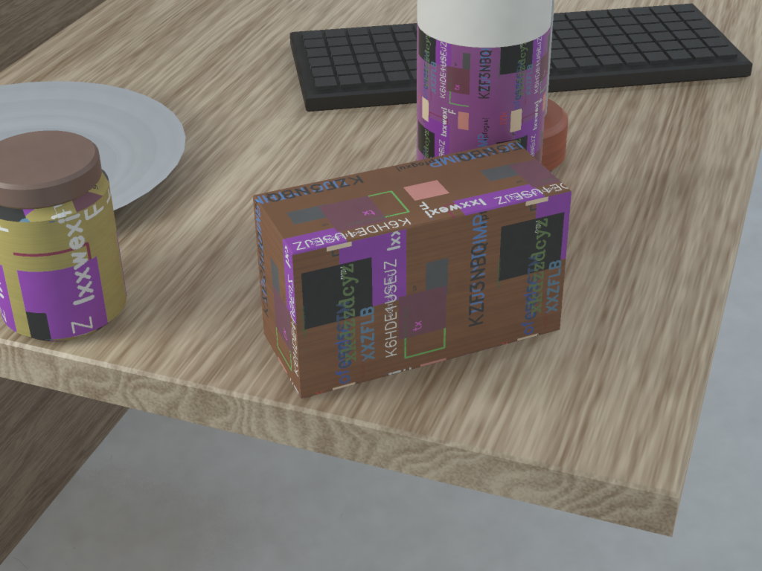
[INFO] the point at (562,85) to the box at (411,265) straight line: 37.9 cm
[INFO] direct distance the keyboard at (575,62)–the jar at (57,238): 48.3 cm
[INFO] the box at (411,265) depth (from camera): 64.0 cm
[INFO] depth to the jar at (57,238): 66.3 cm
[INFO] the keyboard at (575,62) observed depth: 98.1 cm
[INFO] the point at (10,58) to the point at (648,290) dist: 81.2 cm
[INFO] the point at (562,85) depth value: 96.6 cm
